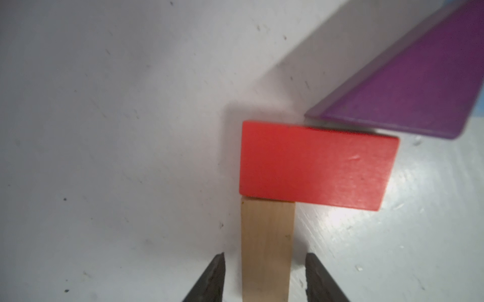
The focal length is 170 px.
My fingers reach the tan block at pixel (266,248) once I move 7 mm right, 14 mm up and 7 mm back.
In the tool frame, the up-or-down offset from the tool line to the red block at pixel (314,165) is 55 mm up.
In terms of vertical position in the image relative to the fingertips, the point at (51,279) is further down.
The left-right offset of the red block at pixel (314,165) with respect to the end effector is 25 mm right.
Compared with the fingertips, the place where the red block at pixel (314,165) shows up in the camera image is higher.
